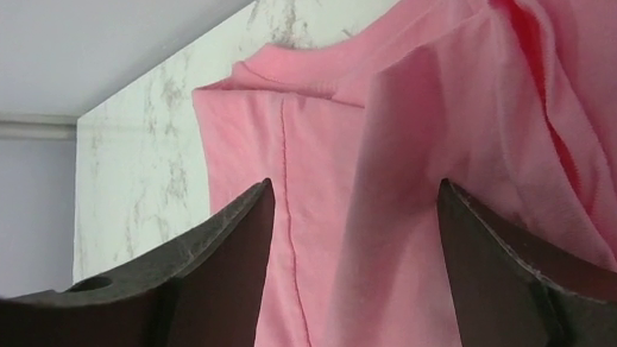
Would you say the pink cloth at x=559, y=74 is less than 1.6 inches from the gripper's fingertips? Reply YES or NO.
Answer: NO
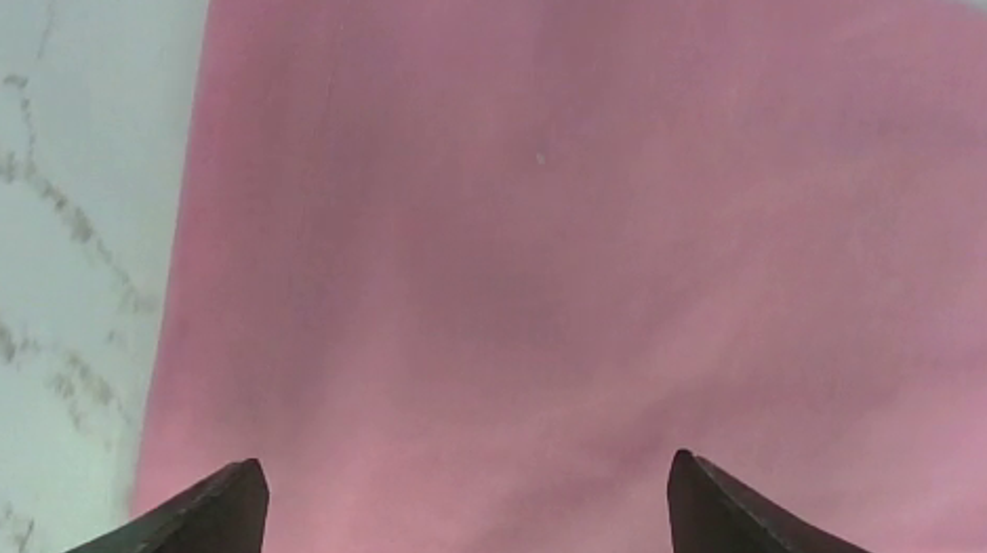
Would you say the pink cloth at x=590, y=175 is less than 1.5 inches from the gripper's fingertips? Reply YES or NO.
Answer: NO
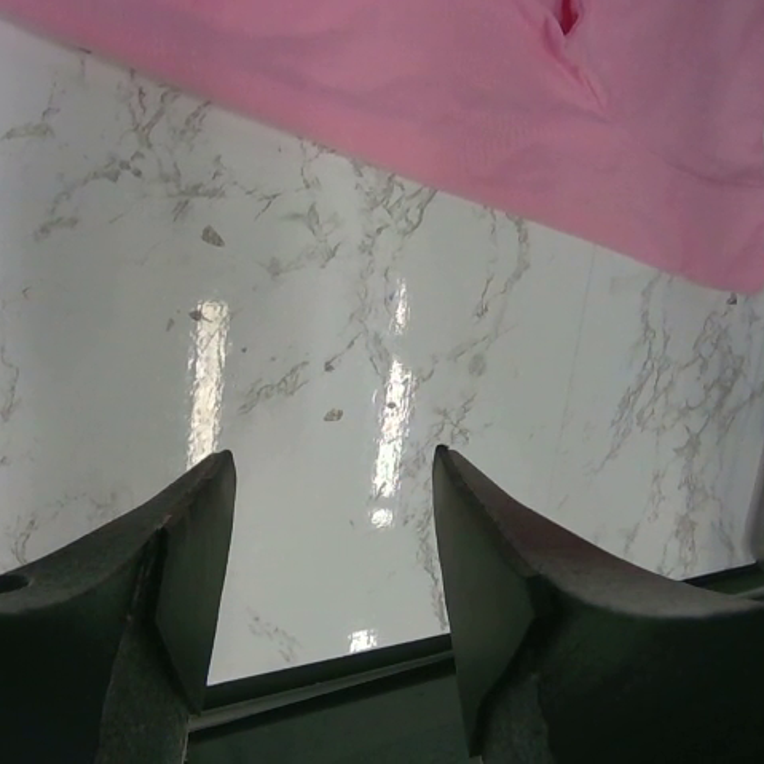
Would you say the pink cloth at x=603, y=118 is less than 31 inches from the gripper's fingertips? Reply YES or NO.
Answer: YES
